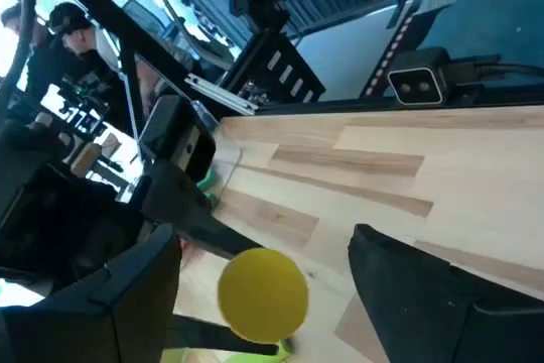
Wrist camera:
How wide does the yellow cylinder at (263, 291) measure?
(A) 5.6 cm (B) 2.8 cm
B
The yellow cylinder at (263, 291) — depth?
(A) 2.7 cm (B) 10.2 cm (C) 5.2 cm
B
